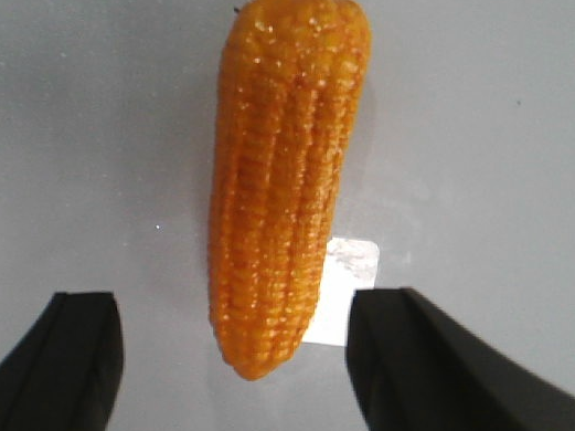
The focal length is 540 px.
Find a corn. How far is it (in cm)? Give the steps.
Pixel: (295, 56)
Edge pixels: (214, 162), (336, 188)
Size in pixels = √((336 − 214)² + (188 − 162)²) = 125 px
True size ≈ 3.9 cm
Depth = focal length × true size / size in pixels = 540 × 3.9 / 125 = 16.8 cm
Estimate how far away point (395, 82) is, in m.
0.199
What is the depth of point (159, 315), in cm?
21.6
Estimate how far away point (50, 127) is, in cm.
20.4
